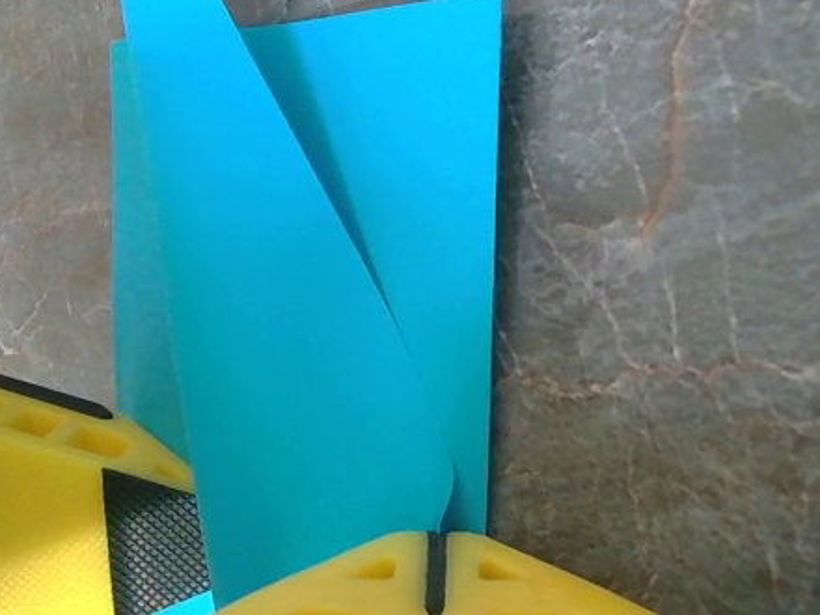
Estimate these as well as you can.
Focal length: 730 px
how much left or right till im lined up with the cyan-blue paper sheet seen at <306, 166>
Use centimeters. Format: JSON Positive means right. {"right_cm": -2}
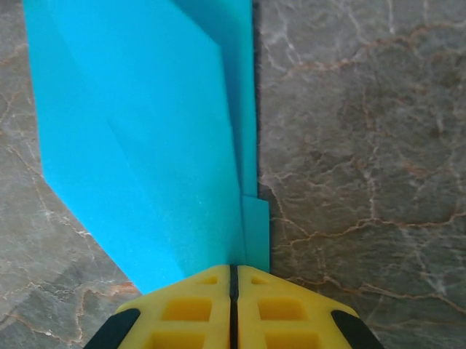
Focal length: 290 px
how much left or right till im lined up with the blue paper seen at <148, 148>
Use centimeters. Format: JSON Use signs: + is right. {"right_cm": -3}
